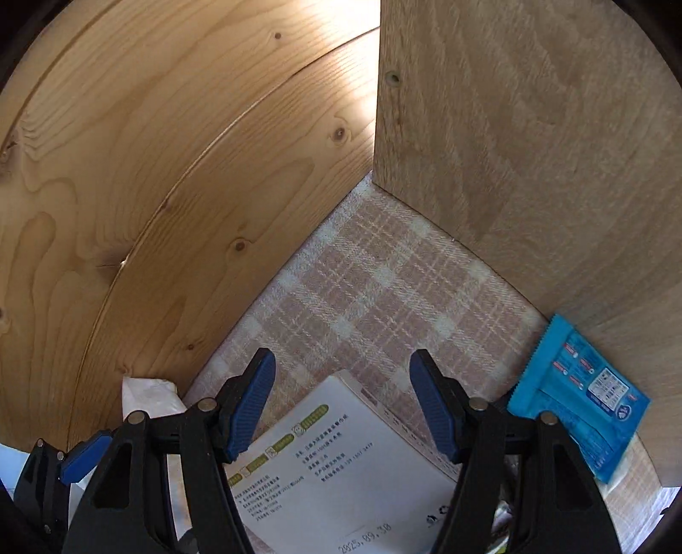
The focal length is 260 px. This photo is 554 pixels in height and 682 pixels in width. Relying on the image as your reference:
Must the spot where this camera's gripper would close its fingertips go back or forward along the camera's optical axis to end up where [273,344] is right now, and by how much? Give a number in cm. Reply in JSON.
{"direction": "forward", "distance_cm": 3.0}

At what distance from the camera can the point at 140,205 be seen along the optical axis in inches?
3.33

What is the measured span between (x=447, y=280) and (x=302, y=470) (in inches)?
5.91

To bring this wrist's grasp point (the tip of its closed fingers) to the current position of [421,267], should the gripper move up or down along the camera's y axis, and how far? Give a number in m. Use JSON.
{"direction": "up", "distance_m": 0.046}

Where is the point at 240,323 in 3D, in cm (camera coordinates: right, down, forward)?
(-6.7, 2.7, 16.7)

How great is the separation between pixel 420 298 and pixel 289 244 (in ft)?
0.285

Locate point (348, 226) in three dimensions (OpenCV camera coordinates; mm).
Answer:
(6, -37, 167)

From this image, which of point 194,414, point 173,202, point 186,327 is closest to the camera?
point 194,414

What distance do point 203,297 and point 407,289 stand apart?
11.6 centimetres

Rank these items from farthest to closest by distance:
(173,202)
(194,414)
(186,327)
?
(186,327) > (173,202) > (194,414)

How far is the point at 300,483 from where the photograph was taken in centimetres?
13.4

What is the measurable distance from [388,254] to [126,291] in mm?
146

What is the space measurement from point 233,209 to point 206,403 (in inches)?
3.60

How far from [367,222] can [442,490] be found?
0.589ft

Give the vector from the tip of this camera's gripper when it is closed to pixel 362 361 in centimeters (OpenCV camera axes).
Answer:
(1.2, 0.8, 1.7)

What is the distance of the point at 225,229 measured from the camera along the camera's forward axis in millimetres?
124

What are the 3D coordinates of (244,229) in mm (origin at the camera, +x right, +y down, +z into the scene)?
(-51, -29, 133)

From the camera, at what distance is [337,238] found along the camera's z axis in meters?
0.166

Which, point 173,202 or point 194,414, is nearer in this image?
point 194,414

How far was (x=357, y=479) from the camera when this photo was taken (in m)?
0.128

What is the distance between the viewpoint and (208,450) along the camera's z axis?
5.3 centimetres

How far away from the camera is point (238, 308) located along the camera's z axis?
0.517 ft

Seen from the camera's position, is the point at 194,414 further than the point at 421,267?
No

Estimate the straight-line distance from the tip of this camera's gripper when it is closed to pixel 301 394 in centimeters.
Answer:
4.4

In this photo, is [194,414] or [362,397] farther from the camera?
[362,397]

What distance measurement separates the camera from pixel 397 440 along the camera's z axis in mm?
130

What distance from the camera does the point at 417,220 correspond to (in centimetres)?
15.7
